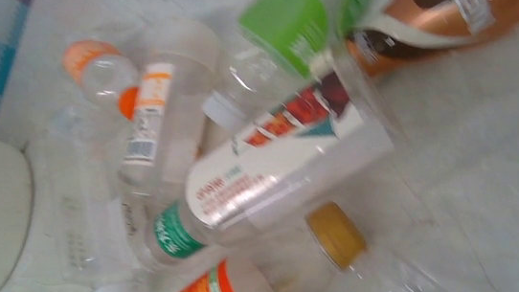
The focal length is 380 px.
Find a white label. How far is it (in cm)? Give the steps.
Location: (153, 95)
Edges: (138, 164), (159, 64)
Size in pixels = √((159 − 138)² + (164 − 64)²) = 102 px
True size ≈ 8.2 cm
Distance = focal length × true size / size in pixels = 380 × 8.2 / 102 = 30.5 cm
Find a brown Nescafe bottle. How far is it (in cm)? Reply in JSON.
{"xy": [465, 0], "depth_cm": 18.6}
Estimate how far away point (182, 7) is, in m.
0.391
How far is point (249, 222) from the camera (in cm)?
23.4
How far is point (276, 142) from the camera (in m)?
0.209
